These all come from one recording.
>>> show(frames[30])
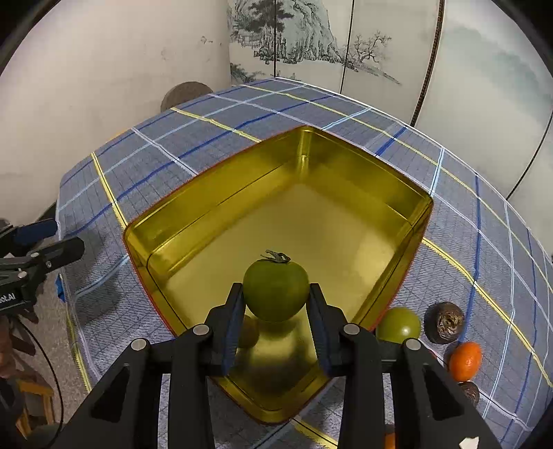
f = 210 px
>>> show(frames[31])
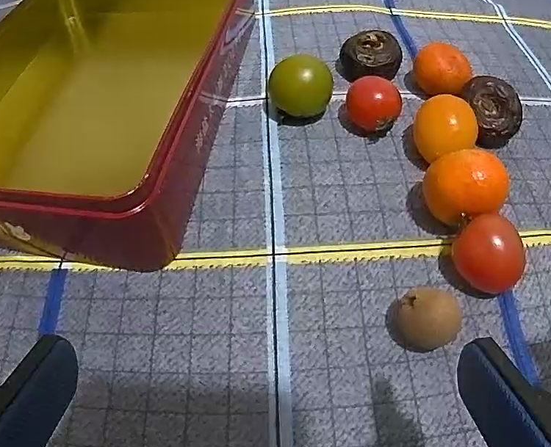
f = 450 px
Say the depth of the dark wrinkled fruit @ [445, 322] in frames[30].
12 centimetres
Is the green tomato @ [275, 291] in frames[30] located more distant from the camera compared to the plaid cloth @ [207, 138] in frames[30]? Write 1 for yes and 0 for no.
0
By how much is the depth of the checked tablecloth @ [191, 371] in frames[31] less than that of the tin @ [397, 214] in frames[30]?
4 centimetres
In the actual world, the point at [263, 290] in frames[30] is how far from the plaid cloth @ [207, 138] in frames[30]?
29 centimetres
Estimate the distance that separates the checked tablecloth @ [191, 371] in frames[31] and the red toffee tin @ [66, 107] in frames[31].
20 centimetres
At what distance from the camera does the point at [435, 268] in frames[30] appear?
18 centimetres
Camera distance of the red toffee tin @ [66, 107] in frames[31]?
27 centimetres
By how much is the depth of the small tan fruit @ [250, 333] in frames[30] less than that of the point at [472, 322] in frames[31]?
4 centimetres
